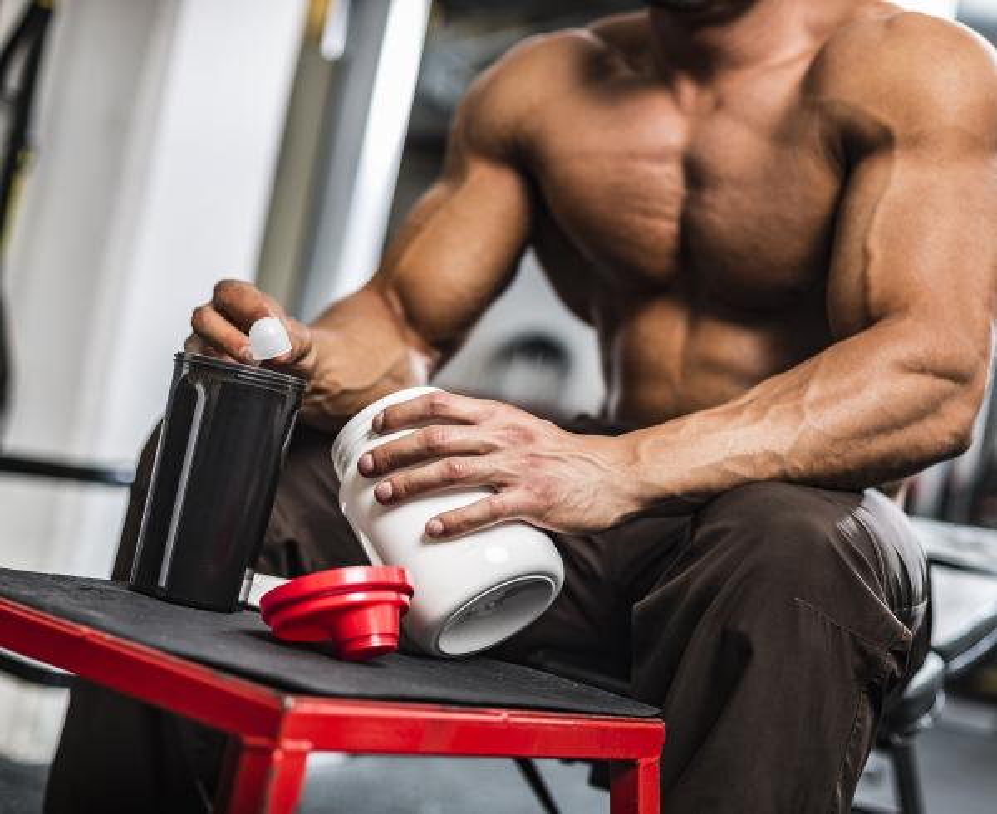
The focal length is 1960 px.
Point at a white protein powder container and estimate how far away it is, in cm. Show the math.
Pixel: (456, 567)
Endpoints: (336, 437), (522, 627)
Apparent size = √((522 - 336)² + (627 - 437)²) = 266 px
Physical size ≈ 18.2 cm
Distance from the camera = focal length × physical size / apparent size = 1960 × 18.2 / 266 = 134.1 cm
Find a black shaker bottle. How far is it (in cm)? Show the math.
Pixel: (215, 480)
Endpoints: (185, 603), (241, 364)
Apparent size = √((241 - 185)² + (603 - 364)²) = 245 px
Physical size ≈ 16.7 cm
Distance from the camera = focal length × physical size / apparent size = 1960 × 16.7 / 245 = 133.6 cm
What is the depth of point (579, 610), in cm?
168.9
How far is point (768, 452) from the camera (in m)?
1.50
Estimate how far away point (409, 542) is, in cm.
133.6
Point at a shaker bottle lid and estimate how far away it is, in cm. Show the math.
Pixel: (341, 608)
Endpoints: (261, 612), (407, 607)
Apparent size = √((407 - 261)² + (612 - 607)²) = 146 px
Physical size ≈ 9.3 cm
Distance from the camera = focal length × physical size / apparent size = 1960 × 9.3 / 146 = 124.8 cm
